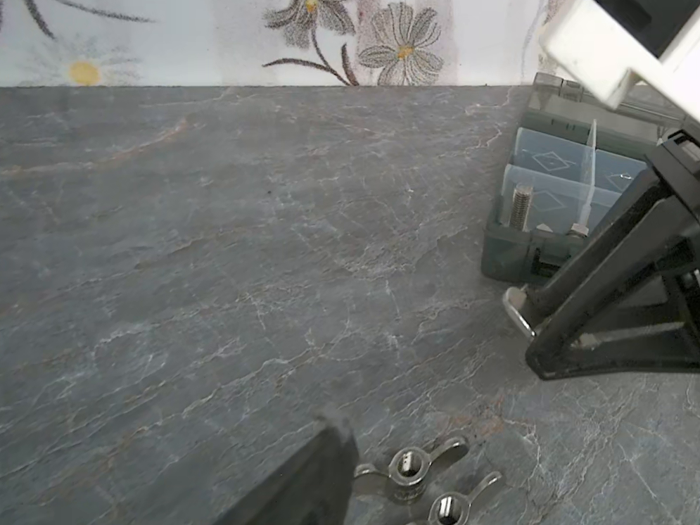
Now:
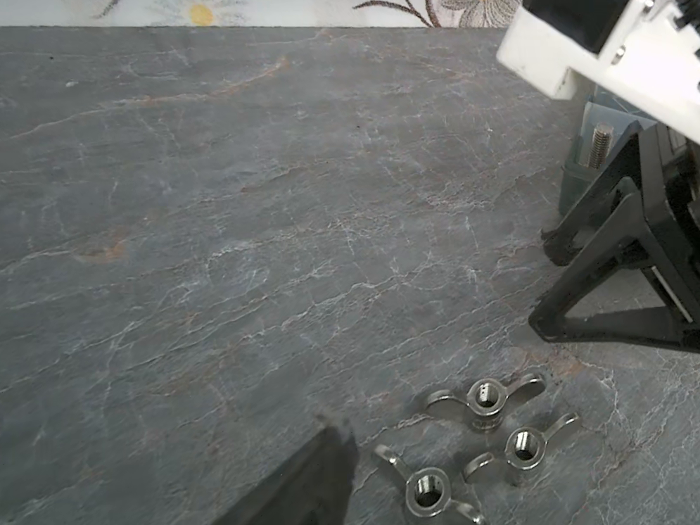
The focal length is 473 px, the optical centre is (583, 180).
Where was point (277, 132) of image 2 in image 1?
[177, 201]
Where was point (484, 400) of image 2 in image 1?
[406, 470]
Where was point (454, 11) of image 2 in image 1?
[373, 69]
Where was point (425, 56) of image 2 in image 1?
[342, 116]
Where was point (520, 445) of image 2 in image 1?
[443, 511]
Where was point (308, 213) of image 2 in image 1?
[214, 287]
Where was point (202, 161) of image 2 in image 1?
[88, 237]
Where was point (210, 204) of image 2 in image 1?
[97, 284]
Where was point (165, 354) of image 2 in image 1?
[41, 459]
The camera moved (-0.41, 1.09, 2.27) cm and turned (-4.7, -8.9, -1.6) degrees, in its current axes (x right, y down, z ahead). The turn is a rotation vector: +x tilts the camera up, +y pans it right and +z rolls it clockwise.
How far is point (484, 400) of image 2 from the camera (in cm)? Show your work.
Same point in image 1: (406, 470)
Lens distortion: small, but non-square pixels can throw off triangulation
Depth ~ 23.3 cm
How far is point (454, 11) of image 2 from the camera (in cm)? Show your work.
Same point in image 1: (373, 69)
Lens distortion: small, but non-square pixels can throw off triangulation
Depth ~ 56.2 cm
